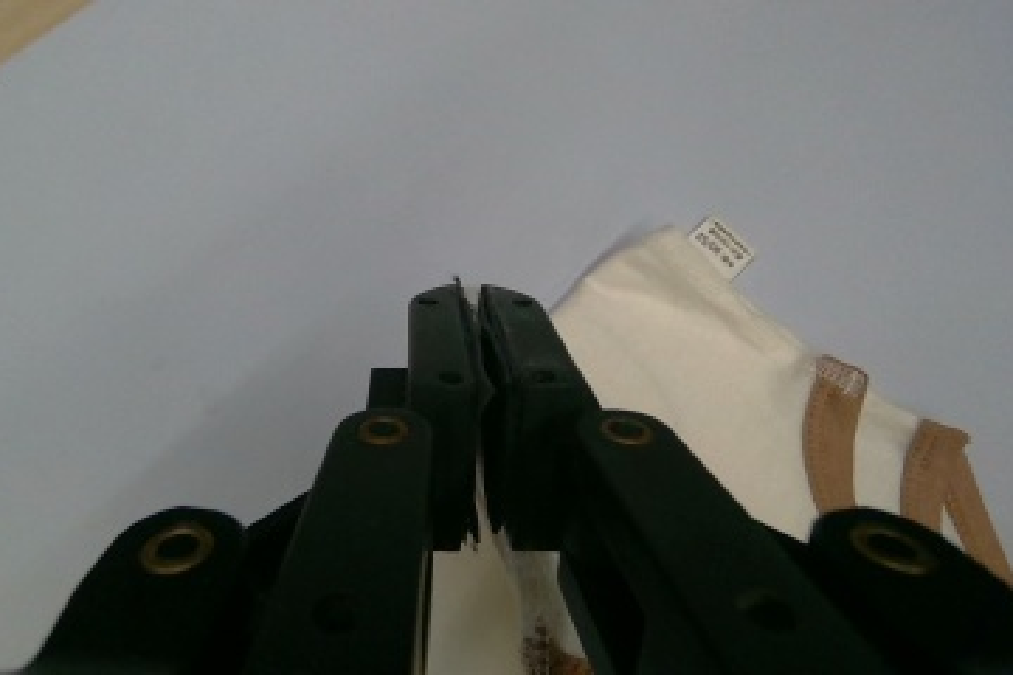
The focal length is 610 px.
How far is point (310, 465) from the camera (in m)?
0.18
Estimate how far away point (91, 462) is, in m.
0.17
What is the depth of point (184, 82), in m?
0.21
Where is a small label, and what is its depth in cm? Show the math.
Position in the image: (721, 246)
Endpoints: (699, 223), (745, 269)
Span in pixels = √((745 - 699)² + (269 - 223)²) = 65 px
Real span ≈ 2.2 cm
Depth = focal length × real span / span in pixels = 610 × 2.2 / 65 = 20.6 cm
